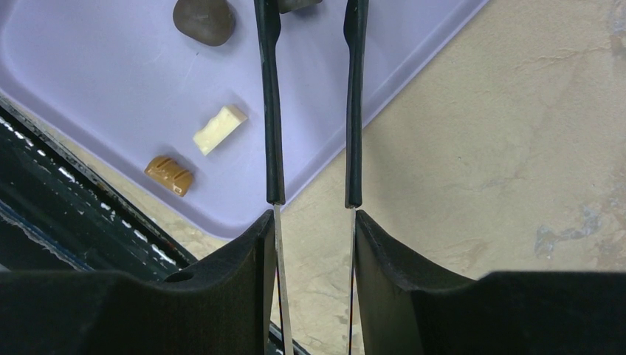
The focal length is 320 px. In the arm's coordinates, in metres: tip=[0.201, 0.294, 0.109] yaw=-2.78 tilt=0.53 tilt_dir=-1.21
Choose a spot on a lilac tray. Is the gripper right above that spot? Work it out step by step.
Lilac tray: at (122, 83)
Going straight down, the gripper lands at: (316, 156)
Gap right in the picture ≈ -0.132 m
Gap up in the picture ≈ 0.053 m
Picture right, in the arm's axes = (cos(yaw), sin(yaw)) = (cos(-2.78), sin(-2.78)) = (-0.935, -0.354)
Picture up, in the arm's axes = (-sin(yaw), cos(yaw)) = (0.354, -0.935)
Move = gap right · picture right + gap up · picture up = -0.132 · (-0.935, -0.354) + 0.053 · (0.354, -0.935) = (0.142, -0.003) m
New position = tip + move = (0.201, 0.294) + (0.142, -0.003) = (0.343, 0.291) m
Distance to move = √(0.142² + (-0.003)²) = 0.142 m
Lined up (within 0.02 m)? 0.142 ≥ 0.02, so no
